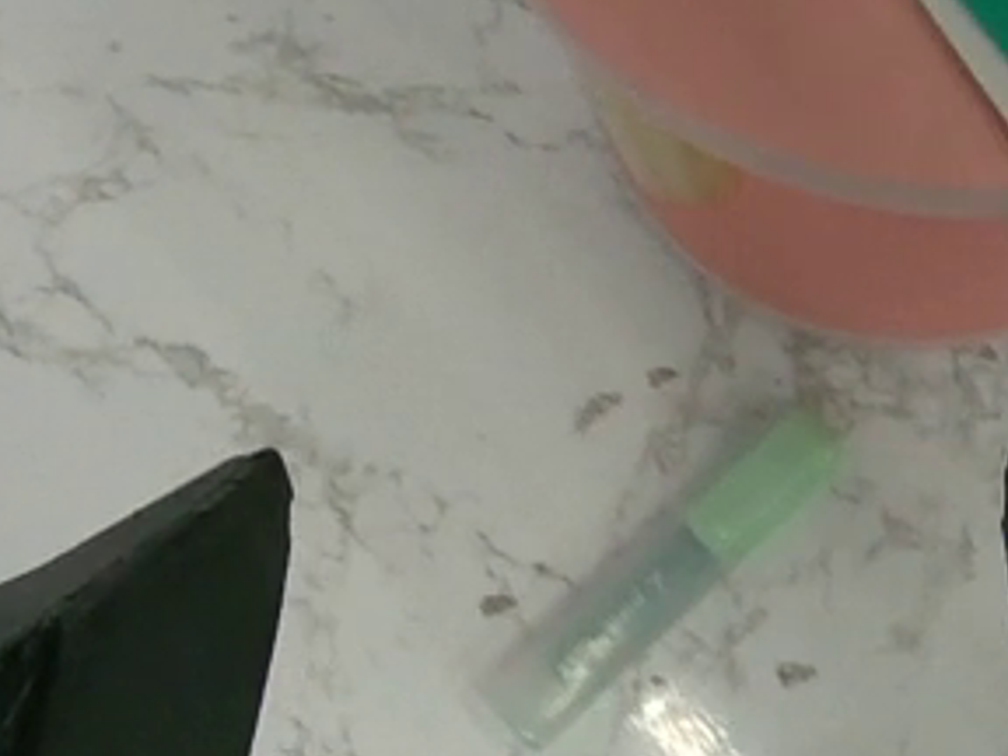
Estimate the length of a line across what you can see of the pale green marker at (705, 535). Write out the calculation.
Real size ≈ 12.0 cm
Endpoints: (506, 717), (824, 428)
Apparent size = √((824 − 506)² + (717 − 428)²) = 430 px
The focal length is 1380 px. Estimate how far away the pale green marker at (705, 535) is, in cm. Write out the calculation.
Distance = focal length × real size / apparent size = 1380 × 12.0 / 430 = 38.5 cm
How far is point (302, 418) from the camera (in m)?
0.41
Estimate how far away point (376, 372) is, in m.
0.41
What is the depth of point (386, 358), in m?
0.41
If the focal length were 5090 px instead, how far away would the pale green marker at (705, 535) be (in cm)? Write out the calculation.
Distance = focal length × real size / apparent size = 5090 × 12.0 / 430 = 142.0 cm
